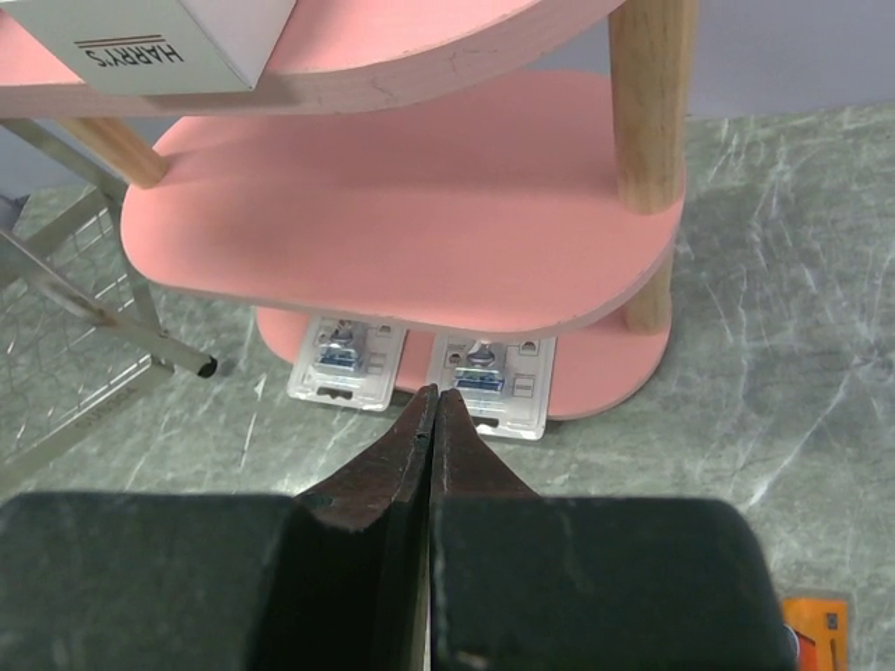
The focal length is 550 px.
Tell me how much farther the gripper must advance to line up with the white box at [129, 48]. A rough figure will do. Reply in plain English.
Depth-wise, along the approach, the white box lies in front of the fingers by 6 cm.
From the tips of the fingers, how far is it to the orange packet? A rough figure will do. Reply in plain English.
Right now, the orange packet is 33 cm from the gripper tips.
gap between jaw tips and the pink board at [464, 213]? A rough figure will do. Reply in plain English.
The gap from the gripper tips to the pink board at [464, 213] is around 19 cm.
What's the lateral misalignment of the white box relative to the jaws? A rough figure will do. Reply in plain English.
In the left-right direction, the white box is displaced from the claw by 8 cm to the left.
